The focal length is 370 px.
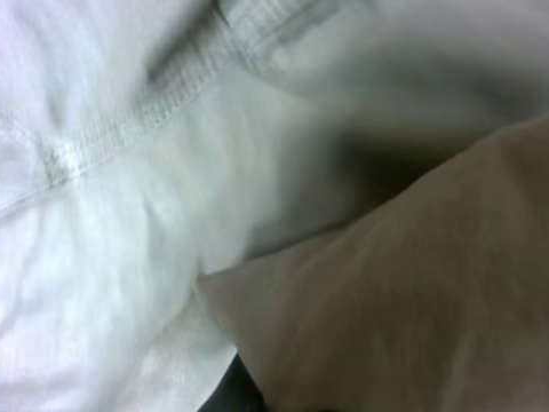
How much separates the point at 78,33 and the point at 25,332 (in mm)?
168

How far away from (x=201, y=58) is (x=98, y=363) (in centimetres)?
16.7

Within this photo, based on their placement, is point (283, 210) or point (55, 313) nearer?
point (283, 210)

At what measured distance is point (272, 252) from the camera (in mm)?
148

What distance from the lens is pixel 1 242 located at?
19.9 centimetres

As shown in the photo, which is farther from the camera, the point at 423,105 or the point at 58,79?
the point at 58,79

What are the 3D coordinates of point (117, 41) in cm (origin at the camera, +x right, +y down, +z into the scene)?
(-6.2, -6.5, 14.6)

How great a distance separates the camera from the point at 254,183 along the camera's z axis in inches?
5.65

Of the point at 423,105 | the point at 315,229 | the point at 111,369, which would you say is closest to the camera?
the point at 423,105

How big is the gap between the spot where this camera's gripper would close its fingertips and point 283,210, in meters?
0.06

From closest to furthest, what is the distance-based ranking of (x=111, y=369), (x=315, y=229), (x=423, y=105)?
(x=423, y=105), (x=315, y=229), (x=111, y=369)

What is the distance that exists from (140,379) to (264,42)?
174 millimetres

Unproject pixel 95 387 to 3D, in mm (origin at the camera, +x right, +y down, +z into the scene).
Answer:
(-99, 101, 206)

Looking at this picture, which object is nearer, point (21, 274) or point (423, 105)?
point (423, 105)

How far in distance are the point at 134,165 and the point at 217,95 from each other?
5.0 cm

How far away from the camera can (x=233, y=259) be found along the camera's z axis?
0.15 meters

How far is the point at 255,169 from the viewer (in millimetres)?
142

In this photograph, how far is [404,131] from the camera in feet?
0.40

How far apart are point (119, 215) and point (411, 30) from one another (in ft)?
0.45

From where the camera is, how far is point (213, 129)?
0.14 meters

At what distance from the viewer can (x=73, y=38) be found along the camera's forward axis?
0.15 meters

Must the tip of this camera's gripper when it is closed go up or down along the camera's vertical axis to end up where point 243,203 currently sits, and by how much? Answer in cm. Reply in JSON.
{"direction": "up", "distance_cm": 3.6}

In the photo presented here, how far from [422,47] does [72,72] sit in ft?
0.45

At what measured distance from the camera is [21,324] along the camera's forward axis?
0.21m

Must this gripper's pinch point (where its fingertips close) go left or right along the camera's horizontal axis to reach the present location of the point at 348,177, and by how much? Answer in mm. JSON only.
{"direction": "right", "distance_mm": 26}

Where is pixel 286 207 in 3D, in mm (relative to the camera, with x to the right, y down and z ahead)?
(5, 1, 142)

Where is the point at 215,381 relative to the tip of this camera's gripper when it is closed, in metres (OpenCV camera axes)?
(-0.029, 0.049, 0.082)
